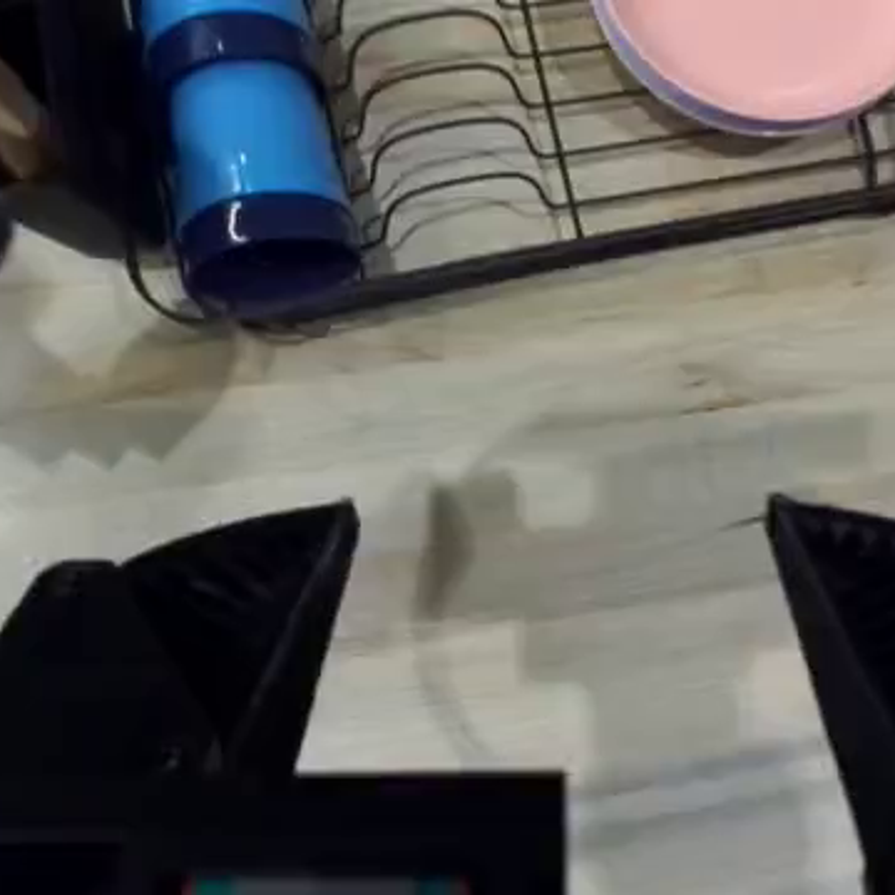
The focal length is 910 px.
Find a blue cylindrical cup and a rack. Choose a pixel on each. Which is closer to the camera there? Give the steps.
Blue cylindrical cup: at (267, 232), depth ≈ 36.3 cm
Rack: at (525, 170), depth ≈ 47.0 cm
Depths: 36.3 < 47.0
Answer: blue cylindrical cup
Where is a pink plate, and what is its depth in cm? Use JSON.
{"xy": [779, 60], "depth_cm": 43.6}
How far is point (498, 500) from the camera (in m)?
0.452
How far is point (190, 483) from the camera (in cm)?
44.3
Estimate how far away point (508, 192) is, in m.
0.468
